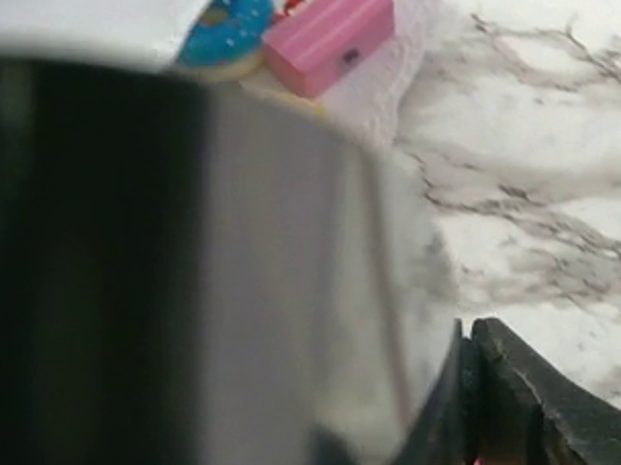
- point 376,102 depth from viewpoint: 40.8 centimetres
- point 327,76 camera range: 41.6 centimetres
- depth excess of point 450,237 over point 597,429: 27.9 centimetres
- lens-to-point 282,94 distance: 41.9 centimetres
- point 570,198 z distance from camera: 36.9 centimetres
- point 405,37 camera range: 43.8 centimetres
